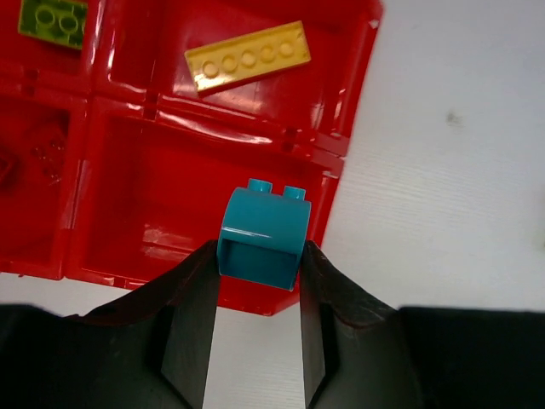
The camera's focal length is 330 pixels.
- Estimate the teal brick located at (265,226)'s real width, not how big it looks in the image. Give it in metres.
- Something like 0.033 metres.
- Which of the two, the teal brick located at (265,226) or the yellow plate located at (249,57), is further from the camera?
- I think the yellow plate.
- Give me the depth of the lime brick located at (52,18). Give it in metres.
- It's roughly 0.235 metres from the lens.
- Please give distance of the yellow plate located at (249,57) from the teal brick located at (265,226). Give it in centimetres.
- It comes to 18.2 centimetres.
